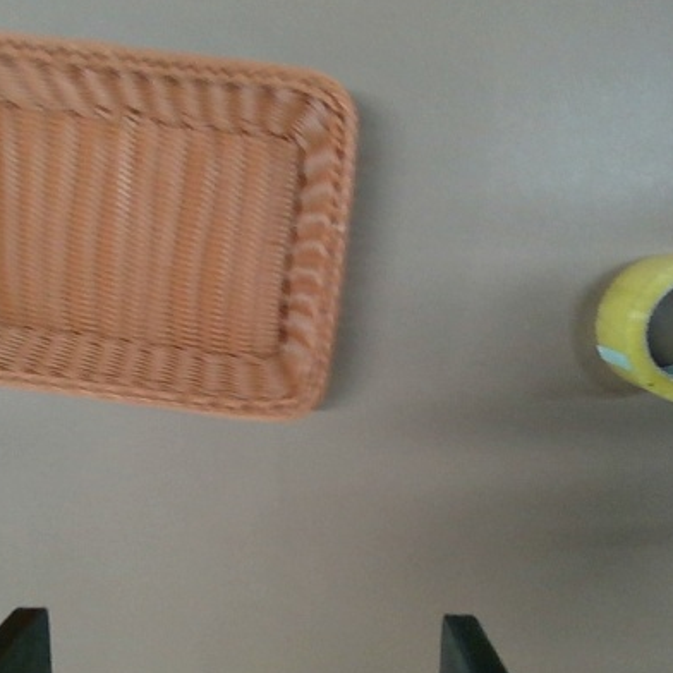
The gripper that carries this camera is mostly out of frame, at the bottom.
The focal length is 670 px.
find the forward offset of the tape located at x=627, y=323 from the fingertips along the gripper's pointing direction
Estimated 343 mm.

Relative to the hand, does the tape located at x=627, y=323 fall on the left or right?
It's right for the tape located at x=627, y=323.

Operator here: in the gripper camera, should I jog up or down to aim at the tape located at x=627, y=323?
Move up in the image.

